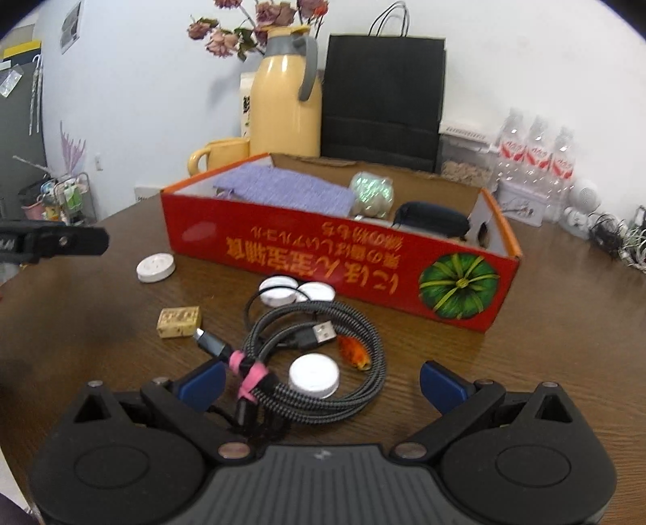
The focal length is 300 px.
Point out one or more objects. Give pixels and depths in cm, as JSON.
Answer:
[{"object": "dark brown wooden table", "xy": [545, 343], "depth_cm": 21.1}, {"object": "folded lilac knitted cloth", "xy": [283, 192], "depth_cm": 30.6}, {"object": "dark navy zip pouch", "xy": [432, 218], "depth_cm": 25.4}, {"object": "shiny pale green wrapped ball", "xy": [372, 194], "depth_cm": 36.2}, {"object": "small tan cork-like block", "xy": [180, 322], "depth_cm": 19.9}, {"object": "round white plastic cap", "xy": [314, 374], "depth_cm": 16.6}]

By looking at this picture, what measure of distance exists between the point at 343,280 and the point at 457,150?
0.428 metres

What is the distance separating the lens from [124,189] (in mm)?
1174

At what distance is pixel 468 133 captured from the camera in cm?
43.5

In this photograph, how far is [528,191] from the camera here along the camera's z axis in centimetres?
45.9

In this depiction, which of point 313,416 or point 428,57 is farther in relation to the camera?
point 428,57

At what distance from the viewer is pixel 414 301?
0.227 meters

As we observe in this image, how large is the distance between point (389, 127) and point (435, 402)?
1.864ft

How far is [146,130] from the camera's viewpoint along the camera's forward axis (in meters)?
0.931

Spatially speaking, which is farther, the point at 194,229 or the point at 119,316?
the point at 194,229

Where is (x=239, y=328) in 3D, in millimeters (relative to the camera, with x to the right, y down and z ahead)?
(-63, 27, 215)

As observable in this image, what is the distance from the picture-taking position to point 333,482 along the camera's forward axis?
0.154 feet

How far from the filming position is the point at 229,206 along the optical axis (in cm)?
23.8

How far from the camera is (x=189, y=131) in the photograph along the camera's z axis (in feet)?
2.829

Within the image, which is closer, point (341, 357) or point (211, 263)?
point (341, 357)

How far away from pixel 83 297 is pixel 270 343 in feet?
0.707

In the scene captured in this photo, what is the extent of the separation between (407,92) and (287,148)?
0.868 ft

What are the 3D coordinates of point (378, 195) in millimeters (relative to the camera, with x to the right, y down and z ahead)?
(69, -121, 362)
